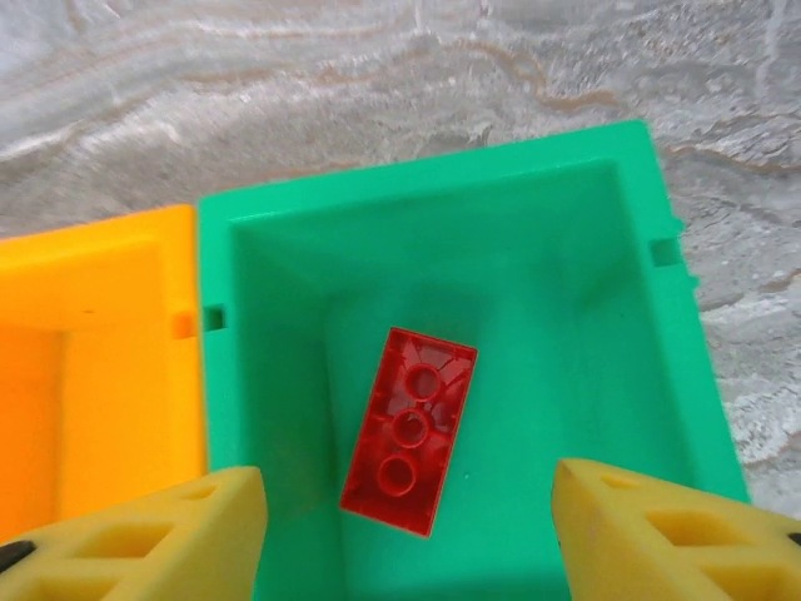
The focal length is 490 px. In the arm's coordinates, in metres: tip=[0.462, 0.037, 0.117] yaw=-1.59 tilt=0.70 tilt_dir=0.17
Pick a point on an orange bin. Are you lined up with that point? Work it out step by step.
Orange bin: pixel (102, 407)
Going straight down, the gripper lands at: (443, 458)
Gap right in the image ≈ -0.146 m
Gap up in the image ≈ 0.021 m
Image right, in the arm's axes = (cos(yaw), sin(yaw)) = (cos(-1.59), sin(-1.59)) = (-0.019, -1.000)
Image up, in the arm's axes = (-sin(yaw), cos(yaw)) = (1.000, -0.019)
Move = gap right × image right + gap up × image up = -0.146 × (-0.019, -1.000) + 0.021 × (1.000, -0.019) = (0.024, 0.146) m
New position = tip + move = (0.462, 0.037) + (0.024, 0.146) = (0.486, 0.183) m
Distance to move = √(0.024² + 0.146²) = 0.148 m
Lined up (within 0.02 m)? 0.148 ≥ 0.02, so no
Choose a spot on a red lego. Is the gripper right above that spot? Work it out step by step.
Red lego: pixel (402, 456)
Going straight down, the gripper lands at: (443, 458)
Gap right in the image ≈ -0.013 m
Gap up in the image ≈ 0.002 m
Image right, in the arm's axes = (cos(yaw), sin(yaw)) = (cos(-1.59), sin(-1.59)) = (-0.019, -1.000)
Image up, in the arm's axes = (-sin(yaw), cos(yaw)) = (1.000, -0.019)
Move = gap right × image right + gap up × image up = -0.013 × (-0.019, -1.000) + 0.002 × (1.000, -0.019) = (0.002, 0.013) m
New position = tip + move = (0.462, 0.037) + (0.002, 0.013) = (0.464, 0.050) m
Distance to move = √(0.002² + 0.013²) = 0.013 m
Lined up (within 0.02 m)? 0.013 < 0.02, so yes
